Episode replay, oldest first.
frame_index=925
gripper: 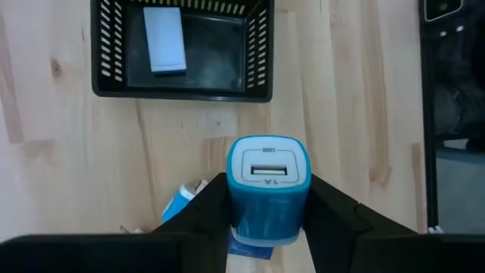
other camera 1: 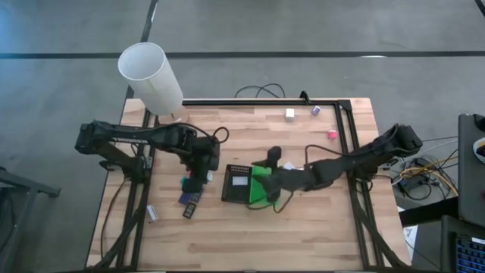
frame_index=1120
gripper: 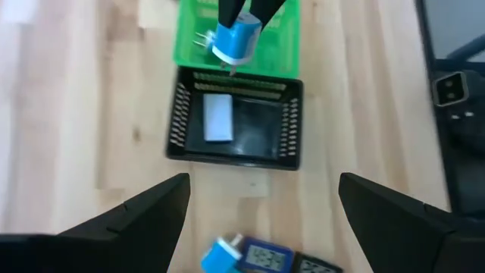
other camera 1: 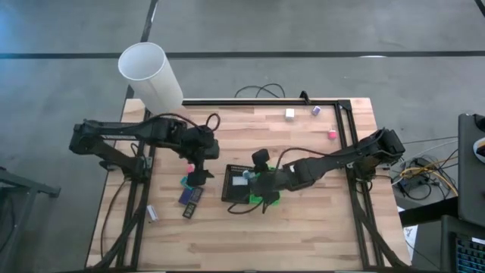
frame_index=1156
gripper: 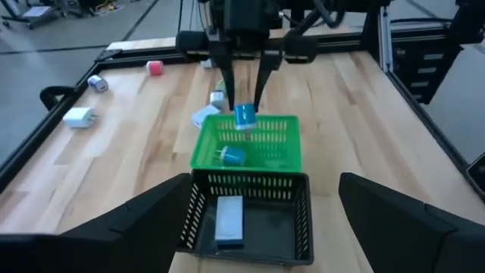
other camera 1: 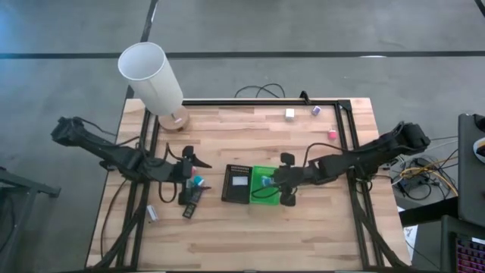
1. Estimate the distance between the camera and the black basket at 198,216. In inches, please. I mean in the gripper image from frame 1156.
Around 13.1 inches
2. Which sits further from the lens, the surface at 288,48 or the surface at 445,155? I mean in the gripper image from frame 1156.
The surface at 445,155
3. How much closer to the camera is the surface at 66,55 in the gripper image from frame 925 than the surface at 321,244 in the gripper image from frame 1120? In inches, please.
3.6 inches
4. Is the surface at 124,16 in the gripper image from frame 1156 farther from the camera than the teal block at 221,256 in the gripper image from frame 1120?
Yes
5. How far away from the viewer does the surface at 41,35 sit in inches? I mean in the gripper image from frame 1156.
Around 134.3 inches
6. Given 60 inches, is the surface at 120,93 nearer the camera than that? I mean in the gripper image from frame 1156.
Yes
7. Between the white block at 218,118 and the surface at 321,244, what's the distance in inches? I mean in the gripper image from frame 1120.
Around 8.6 inches
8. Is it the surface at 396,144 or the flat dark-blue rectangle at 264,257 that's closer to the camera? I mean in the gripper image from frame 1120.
The flat dark-blue rectangle at 264,257
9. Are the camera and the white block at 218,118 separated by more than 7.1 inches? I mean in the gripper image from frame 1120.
Yes
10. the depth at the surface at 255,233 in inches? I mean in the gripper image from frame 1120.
Around 12.6 inches
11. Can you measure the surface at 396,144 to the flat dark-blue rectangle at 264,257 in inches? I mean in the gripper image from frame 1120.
Around 10.0 inches
